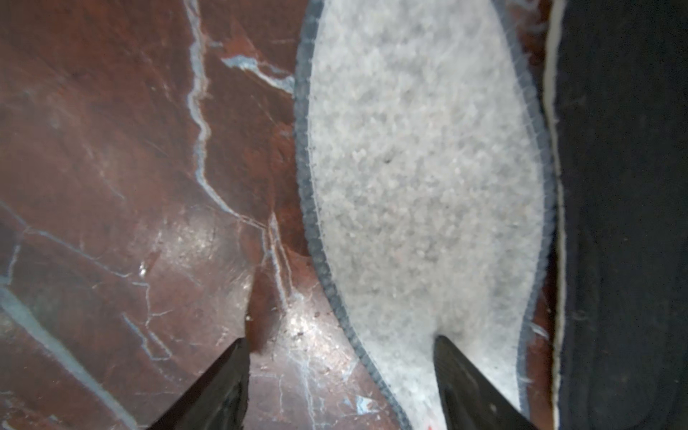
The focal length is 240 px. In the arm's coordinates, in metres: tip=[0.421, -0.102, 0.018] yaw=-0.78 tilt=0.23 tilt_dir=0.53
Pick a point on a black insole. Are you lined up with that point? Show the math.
Black insole: pixel (625, 186)
Going straight down, the gripper lands at: (342, 341)
Offset right in the image ≈ 0.091 m
Offset up in the image ≈ 0.060 m
Image right, in the arm's axes = (cos(yaw), sin(yaw)) = (cos(-0.78), sin(-0.78)) = (0.711, -0.703)
Image up, in the arm's axes = (-sin(yaw), cos(yaw)) = (0.703, 0.711)
Move = offset right · image right + offset up · image up = 0.091 · (0.711, -0.703) + 0.060 · (0.703, 0.711) = (0.107, -0.021) m
New position = tip + move = (0.421, -0.102) + (0.107, -0.021) = (0.528, -0.123) m
Length of the move = √(0.107² + (-0.021)²) = 0.109 m
Lined up (within 0.02 m)? 0.109 ≥ 0.02, so no
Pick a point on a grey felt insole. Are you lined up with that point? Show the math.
Grey felt insole: pixel (421, 167)
Going straight down, the gripper lands at: (342, 341)
Offset right in the image ≈ 0.024 m
Offset up in the image ≈ 0.066 m
Image right, in the arm's axes = (cos(yaw), sin(yaw)) = (cos(-0.78), sin(-0.78)) = (0.711, -0.703)
Image up, in the arm's axes = (-sin(yaw), cos(yaw)) = (0.703, 0.711)
Move = offset right · image right + offset up · image up = 0.024 · (0.711, -0.703) + 0.066 · (0.703, 0.711) = (0.063, 0.030) m
New position = tip + move = (0.421, -0.102) + (0.063, 0.030) = (0.484, -0.072) m
Length of the move = √(0.063² + 0.030²) = 0.070 m
Lined up (within 0.02 m)? 0.070 ≥ 0.02, so no
